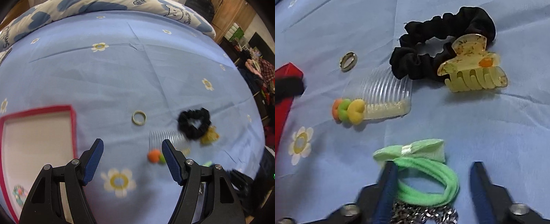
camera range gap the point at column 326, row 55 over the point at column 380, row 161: 14.2 centimetres
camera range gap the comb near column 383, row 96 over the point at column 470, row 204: 7.3 centimetres
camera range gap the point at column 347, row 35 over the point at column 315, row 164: 8.2 centimetres
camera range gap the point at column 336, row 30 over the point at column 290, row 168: 9.0 centimetres
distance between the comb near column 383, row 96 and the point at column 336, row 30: 18.1 centimetres
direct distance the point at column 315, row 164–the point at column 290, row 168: 4.7 centimetres
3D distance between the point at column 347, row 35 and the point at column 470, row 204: 25.3 centimetres
